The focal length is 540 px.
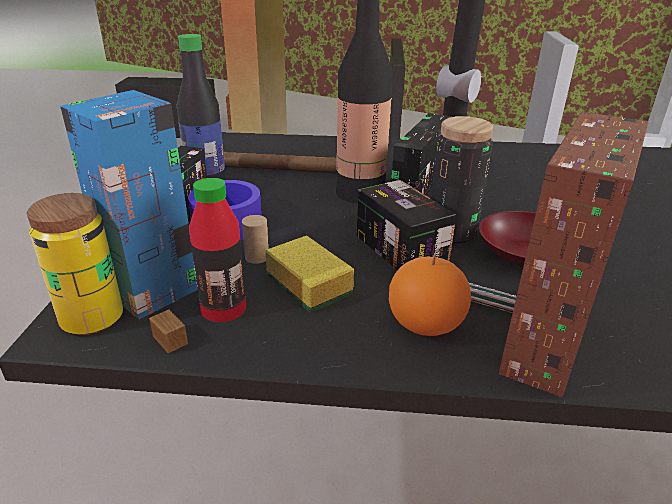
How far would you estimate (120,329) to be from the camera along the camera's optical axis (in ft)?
1.819

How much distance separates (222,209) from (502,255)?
0.340 m

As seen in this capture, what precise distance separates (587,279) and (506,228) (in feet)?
1.009

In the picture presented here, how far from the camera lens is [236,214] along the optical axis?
0.693 m

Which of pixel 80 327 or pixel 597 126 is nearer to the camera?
pixel 597 126

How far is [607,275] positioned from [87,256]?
1.908 ft

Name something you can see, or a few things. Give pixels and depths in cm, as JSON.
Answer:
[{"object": "jar", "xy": [75, 262], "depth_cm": 49.8}, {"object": "cylinder", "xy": [255, 238], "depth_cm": 64.8}, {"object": "box", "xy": [418, 154], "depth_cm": 75.2}, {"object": "bottle", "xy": [217, 253], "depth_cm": 52.4}]

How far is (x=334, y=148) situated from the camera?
3.323 ft

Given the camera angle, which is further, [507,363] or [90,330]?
[90,330]

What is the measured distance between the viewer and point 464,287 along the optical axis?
0.524m

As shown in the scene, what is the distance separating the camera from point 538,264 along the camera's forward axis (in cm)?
43.9

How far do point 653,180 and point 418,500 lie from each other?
2.926 ft

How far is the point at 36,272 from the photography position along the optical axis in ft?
6.995

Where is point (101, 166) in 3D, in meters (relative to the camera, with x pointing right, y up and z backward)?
(-0.212, 0.077, -0.482)

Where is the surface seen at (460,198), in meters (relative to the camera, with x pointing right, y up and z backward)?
(0.155, 0.067, -0.676)

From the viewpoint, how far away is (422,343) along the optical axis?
0.545 metres

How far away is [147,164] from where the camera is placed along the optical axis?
20.01 inches

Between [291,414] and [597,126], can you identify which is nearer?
[597,126]
